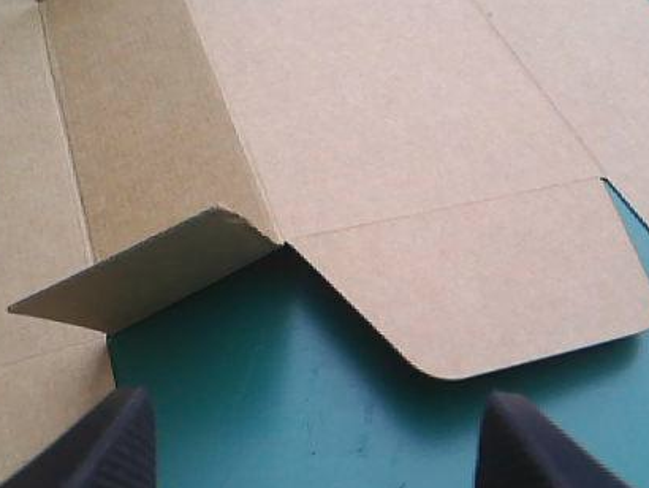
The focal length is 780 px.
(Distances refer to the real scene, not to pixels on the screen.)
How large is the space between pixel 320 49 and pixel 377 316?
207 mm

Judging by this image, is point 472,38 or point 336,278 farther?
point 472,38

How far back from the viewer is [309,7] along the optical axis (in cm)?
50.8

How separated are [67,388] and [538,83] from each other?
31.5cm

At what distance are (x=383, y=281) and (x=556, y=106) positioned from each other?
0.17m

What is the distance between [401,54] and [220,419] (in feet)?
0.83

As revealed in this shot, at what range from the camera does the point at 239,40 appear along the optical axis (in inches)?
18.88

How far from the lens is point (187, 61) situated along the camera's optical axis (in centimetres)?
45.9

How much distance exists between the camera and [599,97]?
461mm

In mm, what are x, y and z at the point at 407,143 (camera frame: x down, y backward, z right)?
(-55, -432, 46)

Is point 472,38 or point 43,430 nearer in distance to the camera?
point 43,430

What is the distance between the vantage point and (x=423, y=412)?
1.148ft

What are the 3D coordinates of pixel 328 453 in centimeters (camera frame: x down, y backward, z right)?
(9.1, -34.0, 0.2)

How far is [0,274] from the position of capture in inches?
15.77

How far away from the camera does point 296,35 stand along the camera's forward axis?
1.602 ft

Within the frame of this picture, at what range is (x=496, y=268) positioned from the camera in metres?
0.37

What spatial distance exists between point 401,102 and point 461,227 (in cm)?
10.2

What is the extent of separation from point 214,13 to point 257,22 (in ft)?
0.09

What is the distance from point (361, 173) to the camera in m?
0.41

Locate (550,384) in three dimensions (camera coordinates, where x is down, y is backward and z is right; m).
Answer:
(0.063, -0.356, 0.101)
